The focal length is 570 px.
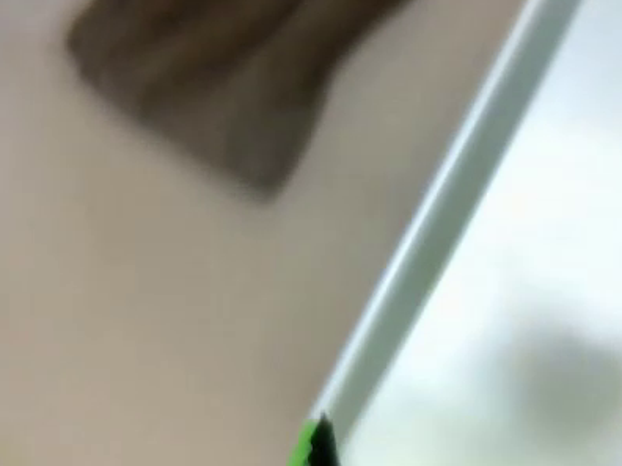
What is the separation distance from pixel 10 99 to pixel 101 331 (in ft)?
0.512

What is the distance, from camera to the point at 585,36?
21.7 cm

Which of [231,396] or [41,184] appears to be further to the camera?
[41,184]

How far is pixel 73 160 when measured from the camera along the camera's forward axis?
11.69 inches

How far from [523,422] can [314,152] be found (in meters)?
0.148

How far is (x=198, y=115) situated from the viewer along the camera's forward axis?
0.854ft

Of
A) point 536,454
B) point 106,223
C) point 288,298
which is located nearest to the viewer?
point 536,454

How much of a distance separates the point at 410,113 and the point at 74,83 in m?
0.189

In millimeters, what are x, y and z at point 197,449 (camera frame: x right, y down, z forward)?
(-59, 107, 269)

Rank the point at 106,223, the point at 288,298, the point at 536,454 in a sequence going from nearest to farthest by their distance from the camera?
1. the point at 536,454
2. the point at 288,298
3. the point at 106,223

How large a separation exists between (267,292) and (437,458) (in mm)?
106

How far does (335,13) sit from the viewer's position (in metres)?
0.240

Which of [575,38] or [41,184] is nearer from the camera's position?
[575,38]

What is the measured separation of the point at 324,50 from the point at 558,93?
101mm

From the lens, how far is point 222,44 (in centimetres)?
25.8

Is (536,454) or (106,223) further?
(106,223)

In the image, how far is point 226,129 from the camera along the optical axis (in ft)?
0.838

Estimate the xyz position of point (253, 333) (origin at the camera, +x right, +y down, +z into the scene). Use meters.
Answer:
(-0.027, 0.046, 0.259)

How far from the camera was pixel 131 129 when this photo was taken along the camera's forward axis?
284 millimetres

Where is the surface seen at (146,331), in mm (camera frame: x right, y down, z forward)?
(-83, 49, 279)

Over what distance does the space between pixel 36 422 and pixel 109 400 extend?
6.5 centimetres

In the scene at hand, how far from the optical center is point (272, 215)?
258mm

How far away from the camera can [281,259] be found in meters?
0.256
